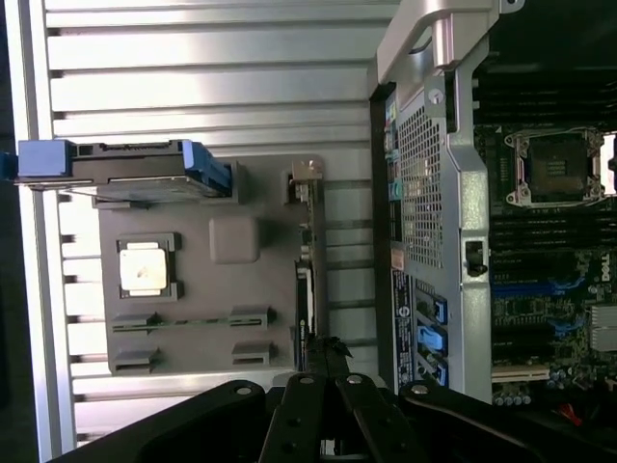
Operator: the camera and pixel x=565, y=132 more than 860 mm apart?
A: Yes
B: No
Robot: B
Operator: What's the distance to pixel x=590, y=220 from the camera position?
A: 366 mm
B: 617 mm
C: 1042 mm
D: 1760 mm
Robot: A
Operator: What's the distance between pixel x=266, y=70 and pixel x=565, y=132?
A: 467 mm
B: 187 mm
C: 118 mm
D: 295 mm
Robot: D
